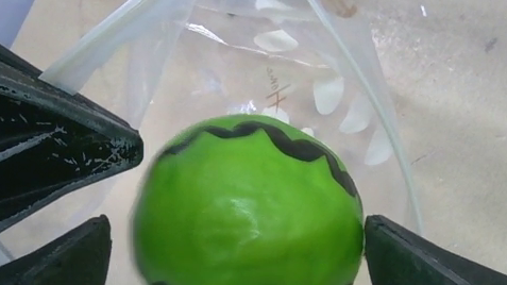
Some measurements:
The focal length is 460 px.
[request] Work out how far left or right the dark-striped green toy fruit at (250, 228) is from the claw.
[reply] Right by 0.4 cm.
